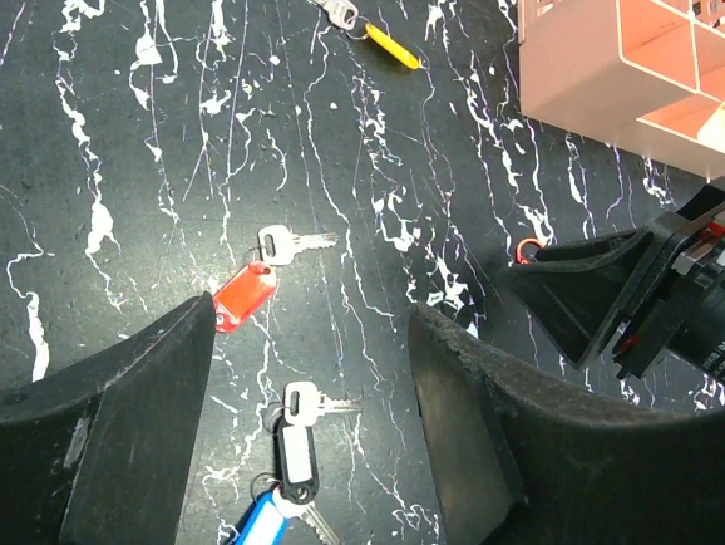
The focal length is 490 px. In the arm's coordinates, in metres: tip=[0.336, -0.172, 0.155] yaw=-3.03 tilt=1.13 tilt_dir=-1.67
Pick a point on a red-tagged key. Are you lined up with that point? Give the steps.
Red-tagged key: at (246, 295)
Spot straight below the gripper: (208, 329)
Gap right in the picture ≈ 0.020 m
Gap up in the picture ≈ 0.020 m
Picture right, in the arm's axes = (cos(yaw), sin(yaw)) = (cos(-3.03), sin(-3.03)) = (-0.994, -0.111)
Picture up, in the arm's axes = (-sin(yaw), cos(yaw)) = (0.111, -0.994)
Move = gap right × picture right + gap up × picture up = 0.020 × (-0.994, -0.111) + 0.020 × (0.111, -0.994) = (-0.018, -0.022) m
New position = tip + move = (0.336, -0.172) + (-0.018, -0.022) = (0.318, -0.194) m
Distance to move = √((-0.018)² + (-0.022)²) = 0.028 m
Lined up (within 0.02 m)? 0.028 ≥ 0.02, so no
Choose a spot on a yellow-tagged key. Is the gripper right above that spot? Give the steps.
Yellow-tagged key: at (389, 45)
Spot straight below the gripper: (208, 329)
Gap right in the picture ≈ 0.114 m
Gap up in the picture ≈ 0.202 m
Picture right, in the arm's axes = (cos(yaw), sin(yaw)) = (cos(-3.03), sin(-3.03)) = (-0.994, -0.111)
Picture up, in the arm's axes = (-sin(yaw), cos(yaw)) = (0.111, -0.994)
Move = gap right × picture right + gap up × picture up = 0.114 × (-0.994, -0.111) + 0.202 × (0.111, -0.994) = (-0.091, -0.213) m
New position = tip + move = (0.336, -0.172) + (-0.091, -0.213) = (0.245, -0.385) m
Distance to move = √((-0.091)² + (-0.213)²) = 0.232 m
Lined up (within 0.02 m)? 0.232 ≥ 0.02, so no
